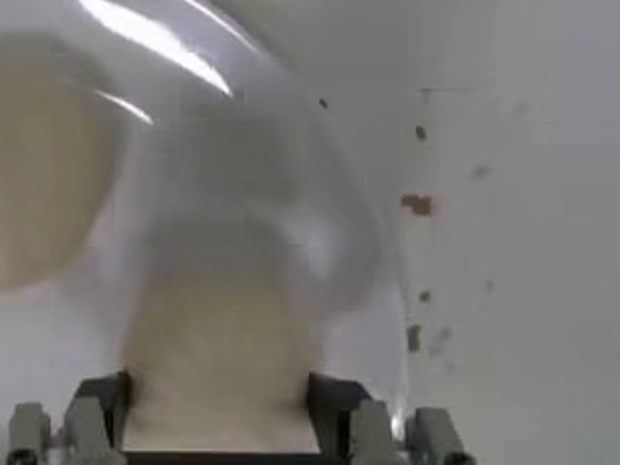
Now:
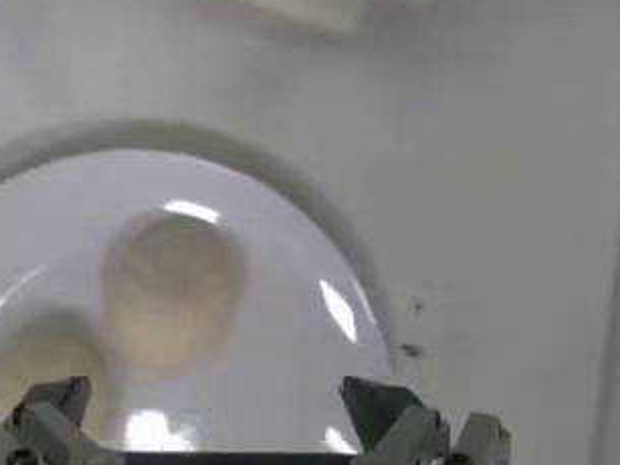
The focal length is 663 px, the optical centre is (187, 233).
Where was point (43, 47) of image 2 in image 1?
out of view
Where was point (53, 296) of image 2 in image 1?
out of view
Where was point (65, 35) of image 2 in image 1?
out of view
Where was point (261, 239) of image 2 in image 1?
[141, 60]
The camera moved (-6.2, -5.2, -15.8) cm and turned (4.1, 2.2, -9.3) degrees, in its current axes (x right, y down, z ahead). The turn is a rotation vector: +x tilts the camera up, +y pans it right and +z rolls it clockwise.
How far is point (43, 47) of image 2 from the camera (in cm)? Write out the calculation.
Match in image 1: out of view, so can't triangulate
Depth ≈ 39.8 cm
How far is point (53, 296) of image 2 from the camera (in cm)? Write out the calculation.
Match in image 1: out of view, so can't triangulate
Depth ≈ 38.8 cm
